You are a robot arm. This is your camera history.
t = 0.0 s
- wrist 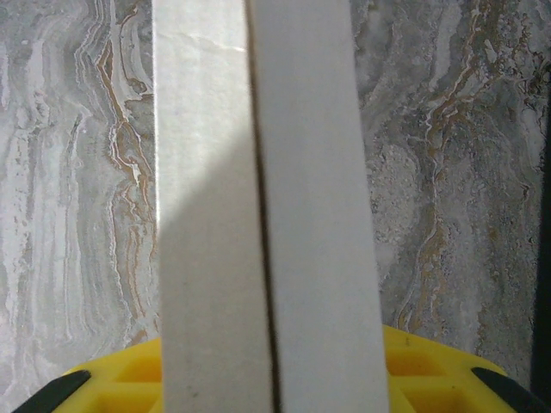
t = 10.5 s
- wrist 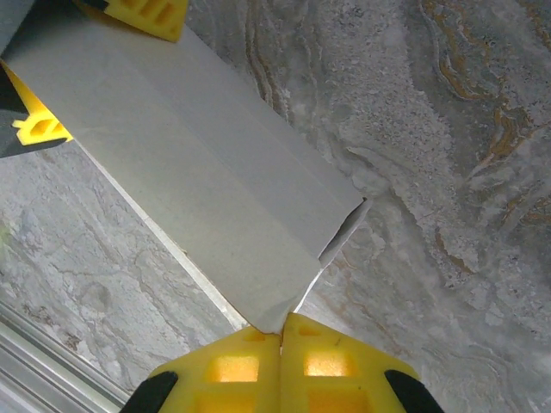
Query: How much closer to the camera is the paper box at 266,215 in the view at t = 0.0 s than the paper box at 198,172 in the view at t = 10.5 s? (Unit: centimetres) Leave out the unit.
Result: 4.3
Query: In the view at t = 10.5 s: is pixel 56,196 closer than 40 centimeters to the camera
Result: yes
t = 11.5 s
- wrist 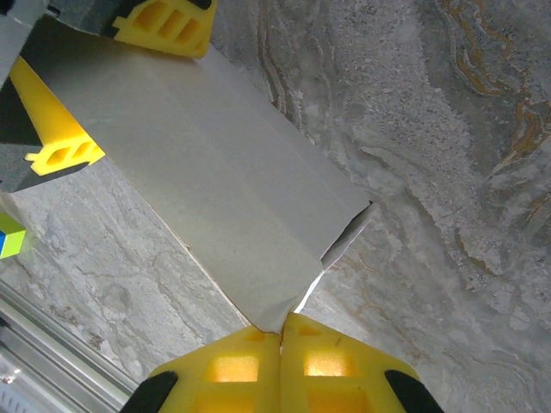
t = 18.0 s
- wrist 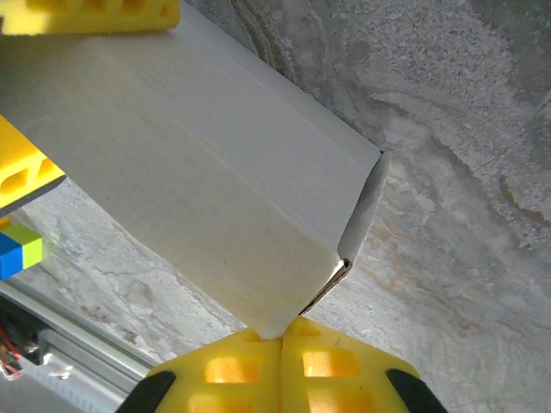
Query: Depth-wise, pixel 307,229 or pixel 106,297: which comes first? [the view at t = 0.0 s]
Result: pixel 307,229
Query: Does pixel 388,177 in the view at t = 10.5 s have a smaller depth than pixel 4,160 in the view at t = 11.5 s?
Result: no
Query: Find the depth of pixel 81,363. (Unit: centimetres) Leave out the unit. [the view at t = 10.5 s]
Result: 33.1
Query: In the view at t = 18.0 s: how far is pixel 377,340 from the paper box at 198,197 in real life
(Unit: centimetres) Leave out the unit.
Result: 19.9
